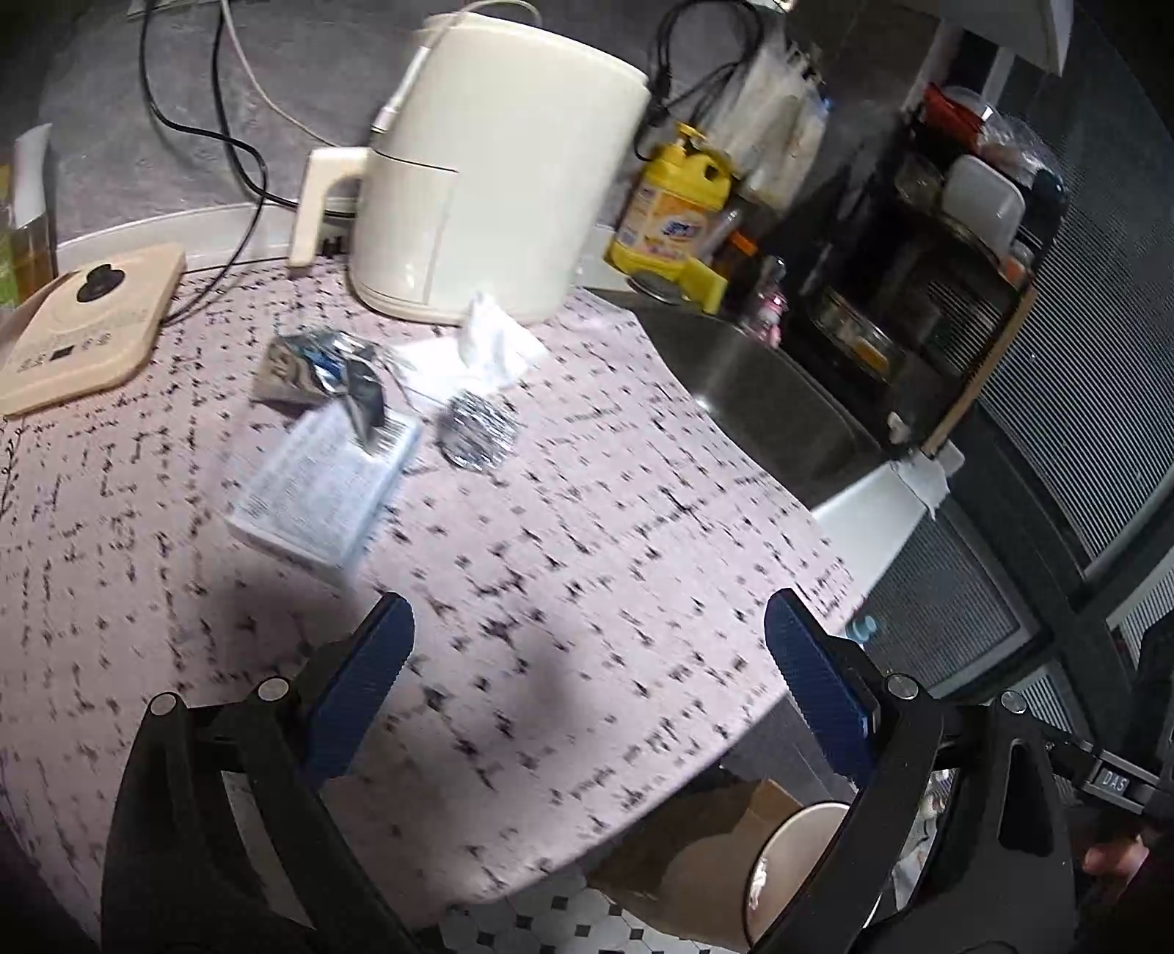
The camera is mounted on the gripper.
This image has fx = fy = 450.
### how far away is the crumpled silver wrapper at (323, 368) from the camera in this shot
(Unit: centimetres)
roughly 21.4 cm

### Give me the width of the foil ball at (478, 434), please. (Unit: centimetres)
roughly 4.7 cm

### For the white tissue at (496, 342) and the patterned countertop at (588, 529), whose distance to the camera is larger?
the white tissue

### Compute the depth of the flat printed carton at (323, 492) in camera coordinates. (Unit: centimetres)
roughly 18.3 cm

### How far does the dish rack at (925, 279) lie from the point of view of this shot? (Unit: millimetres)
roughly 620 mm

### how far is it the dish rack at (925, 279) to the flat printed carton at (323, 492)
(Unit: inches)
roughly 37.7 in

